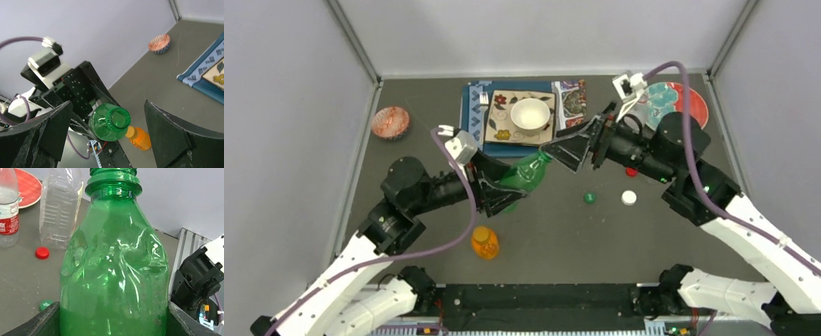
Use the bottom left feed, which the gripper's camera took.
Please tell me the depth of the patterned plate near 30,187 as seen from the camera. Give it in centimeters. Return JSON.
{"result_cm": 75.3}
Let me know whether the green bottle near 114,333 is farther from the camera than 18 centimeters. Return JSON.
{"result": false}
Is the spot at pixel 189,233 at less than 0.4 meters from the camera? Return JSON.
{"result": false}
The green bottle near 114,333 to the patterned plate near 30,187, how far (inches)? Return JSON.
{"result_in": 28.6}
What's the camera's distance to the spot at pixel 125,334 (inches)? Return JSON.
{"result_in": 4.3}
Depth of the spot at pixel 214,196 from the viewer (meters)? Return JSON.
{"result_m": 0.745}
